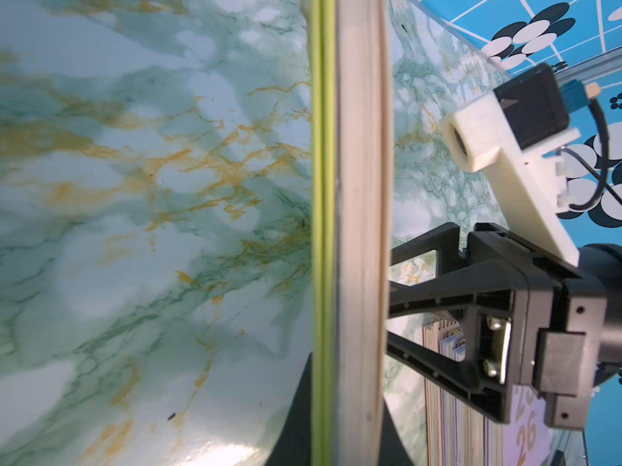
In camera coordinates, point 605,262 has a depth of 12.5 cm.
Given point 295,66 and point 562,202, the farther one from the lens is point 295,66.
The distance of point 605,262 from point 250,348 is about 20.6 cm.
